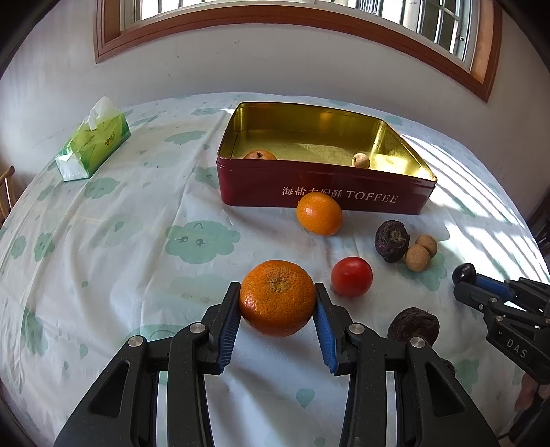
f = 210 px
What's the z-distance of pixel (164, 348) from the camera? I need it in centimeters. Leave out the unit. 6.7
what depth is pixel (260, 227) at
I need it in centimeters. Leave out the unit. 18.4
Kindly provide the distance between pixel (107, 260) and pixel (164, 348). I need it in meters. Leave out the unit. 0.138
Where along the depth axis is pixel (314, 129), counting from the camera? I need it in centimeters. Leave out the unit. 30.9
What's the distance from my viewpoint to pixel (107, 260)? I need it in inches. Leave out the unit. 5.8
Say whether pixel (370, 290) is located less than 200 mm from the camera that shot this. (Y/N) Y.
